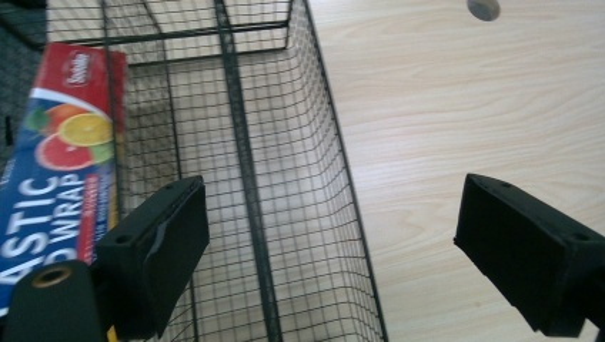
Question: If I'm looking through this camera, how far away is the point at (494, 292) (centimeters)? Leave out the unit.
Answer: 33

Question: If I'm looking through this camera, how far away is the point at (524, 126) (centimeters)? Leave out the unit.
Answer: 38

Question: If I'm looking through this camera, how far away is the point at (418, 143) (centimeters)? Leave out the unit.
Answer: 36

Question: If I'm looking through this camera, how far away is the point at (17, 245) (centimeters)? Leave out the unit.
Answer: 14

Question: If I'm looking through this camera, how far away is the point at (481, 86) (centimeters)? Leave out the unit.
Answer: 39

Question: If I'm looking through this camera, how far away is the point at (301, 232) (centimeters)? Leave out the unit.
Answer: 32

